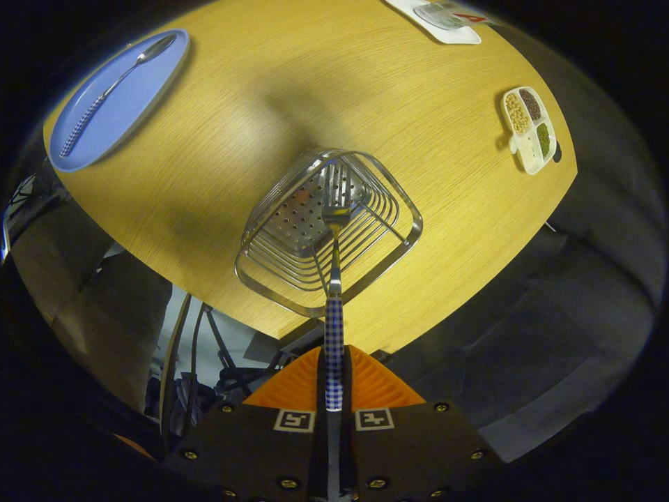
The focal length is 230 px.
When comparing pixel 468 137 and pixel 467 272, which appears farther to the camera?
pixel 467 272

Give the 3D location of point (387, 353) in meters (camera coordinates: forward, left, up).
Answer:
(0.400, -0.105, -0.232)

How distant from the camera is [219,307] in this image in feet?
0.84

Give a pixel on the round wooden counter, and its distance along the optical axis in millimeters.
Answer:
(248, 104), 148 millimeters

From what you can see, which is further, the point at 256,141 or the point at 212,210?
the point at 212,210

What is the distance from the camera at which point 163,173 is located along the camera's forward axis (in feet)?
0.52

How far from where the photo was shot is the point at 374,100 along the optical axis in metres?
0.17

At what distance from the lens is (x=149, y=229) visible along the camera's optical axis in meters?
0.18

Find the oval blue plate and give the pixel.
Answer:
(143, 104)

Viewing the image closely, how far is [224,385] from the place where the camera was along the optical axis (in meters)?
0.53

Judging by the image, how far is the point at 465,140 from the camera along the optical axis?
8.17 inches

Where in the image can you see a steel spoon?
[116,84]

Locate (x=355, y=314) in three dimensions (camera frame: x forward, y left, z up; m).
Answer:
(0.316, -0.031, -0.104)

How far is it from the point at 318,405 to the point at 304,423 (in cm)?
1.8

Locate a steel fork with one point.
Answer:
(334, 293)

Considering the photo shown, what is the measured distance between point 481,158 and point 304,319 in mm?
342

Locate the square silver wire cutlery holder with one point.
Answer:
(324, 233)

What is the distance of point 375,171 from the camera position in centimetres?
21.2

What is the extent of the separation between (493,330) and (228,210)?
0.72m

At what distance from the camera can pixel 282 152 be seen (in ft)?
0.59

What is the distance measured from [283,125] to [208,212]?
114mm

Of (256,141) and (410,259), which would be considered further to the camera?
(410,259)
